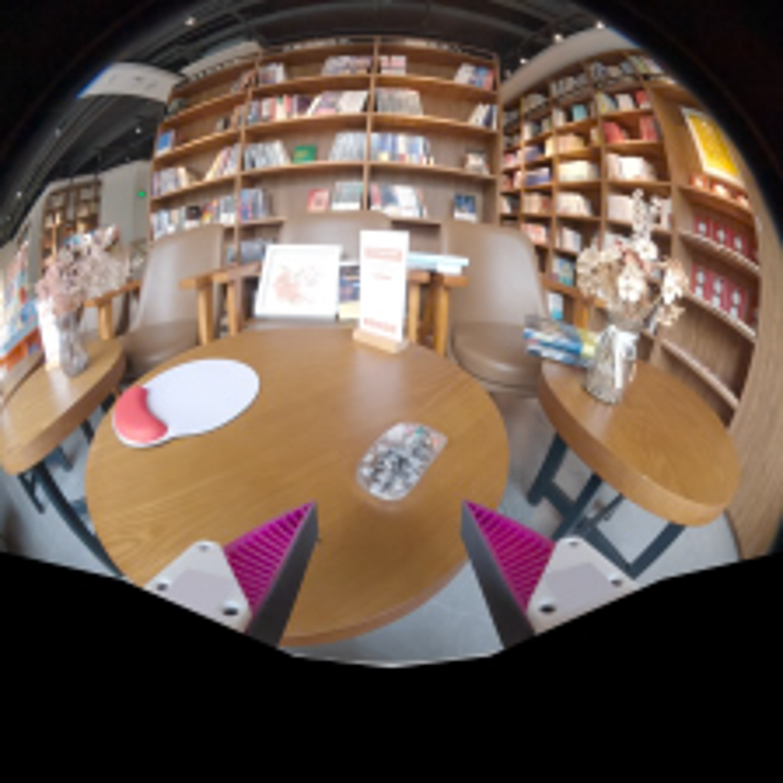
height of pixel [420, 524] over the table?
It's 0.0 centimetres up.
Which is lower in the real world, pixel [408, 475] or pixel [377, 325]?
It's pixel [408, 475].
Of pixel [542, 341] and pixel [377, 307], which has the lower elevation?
It's pixel [542, 341].
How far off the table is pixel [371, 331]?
Its height is 2.1 centimetres.
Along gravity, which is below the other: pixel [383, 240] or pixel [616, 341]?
It's pixel [616, 341].
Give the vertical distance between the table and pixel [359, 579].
It's 0.0 centimetres up.
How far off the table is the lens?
The camera is at 22.9 centimetres.
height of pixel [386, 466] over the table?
Its height is 1.7 centimetres.
